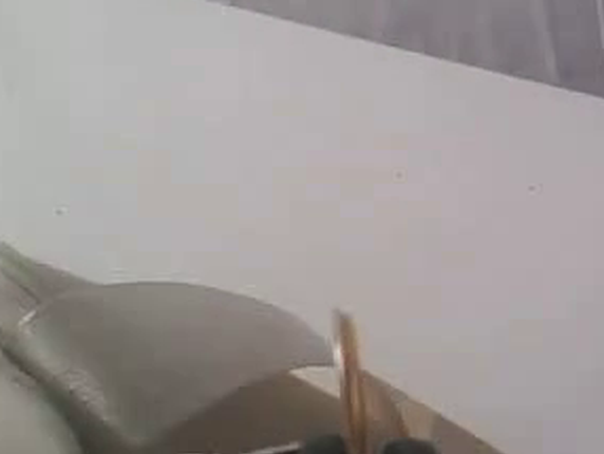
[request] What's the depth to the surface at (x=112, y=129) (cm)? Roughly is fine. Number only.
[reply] 57
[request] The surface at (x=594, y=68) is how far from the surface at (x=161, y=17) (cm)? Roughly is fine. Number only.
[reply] 26
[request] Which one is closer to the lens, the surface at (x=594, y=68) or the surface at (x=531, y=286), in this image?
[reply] surface at (x=531, y=286)
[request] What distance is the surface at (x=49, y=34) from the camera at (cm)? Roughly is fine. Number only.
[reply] 68
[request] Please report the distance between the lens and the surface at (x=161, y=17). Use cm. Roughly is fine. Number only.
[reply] 65
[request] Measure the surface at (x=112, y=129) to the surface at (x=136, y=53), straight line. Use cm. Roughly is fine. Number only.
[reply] 7
